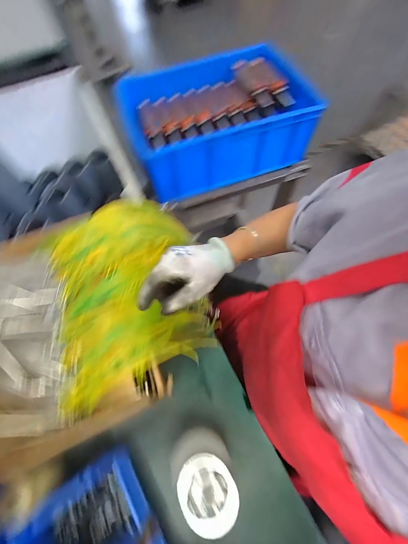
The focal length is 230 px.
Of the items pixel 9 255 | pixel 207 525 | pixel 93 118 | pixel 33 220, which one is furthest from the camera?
pixel 93 118

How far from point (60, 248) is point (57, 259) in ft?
0.068

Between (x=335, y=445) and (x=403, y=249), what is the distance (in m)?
0.182

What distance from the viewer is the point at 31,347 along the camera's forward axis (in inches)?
15.47

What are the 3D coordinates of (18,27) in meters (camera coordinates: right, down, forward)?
(-1.039, -1.367, 1.272)

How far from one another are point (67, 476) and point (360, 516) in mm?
380

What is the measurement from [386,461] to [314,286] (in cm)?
14.6

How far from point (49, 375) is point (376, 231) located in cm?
49.8

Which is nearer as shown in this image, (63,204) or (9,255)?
(9,255)

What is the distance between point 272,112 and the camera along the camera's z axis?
62.2 cm

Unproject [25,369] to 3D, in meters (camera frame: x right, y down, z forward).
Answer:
(-0.301, 0.164, 0.385)

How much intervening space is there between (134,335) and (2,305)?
0.249 meters

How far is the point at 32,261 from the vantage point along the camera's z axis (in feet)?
1.442

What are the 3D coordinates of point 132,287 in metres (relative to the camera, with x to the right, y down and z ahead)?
(-0.120, 0.026, 0.385)

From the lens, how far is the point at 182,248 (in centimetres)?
30.8

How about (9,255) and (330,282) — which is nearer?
(330,282)

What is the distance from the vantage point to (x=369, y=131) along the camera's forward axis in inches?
54.94

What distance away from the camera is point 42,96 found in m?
0.775

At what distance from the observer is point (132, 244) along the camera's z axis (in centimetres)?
43.7

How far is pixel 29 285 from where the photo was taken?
1.381 feet

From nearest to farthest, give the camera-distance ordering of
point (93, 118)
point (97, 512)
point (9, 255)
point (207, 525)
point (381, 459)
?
point (381, 459), point (207, 525), point (97, 512), point (9, 255), point (93, 118)

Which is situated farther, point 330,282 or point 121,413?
point 121,413

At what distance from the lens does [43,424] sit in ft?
1.172
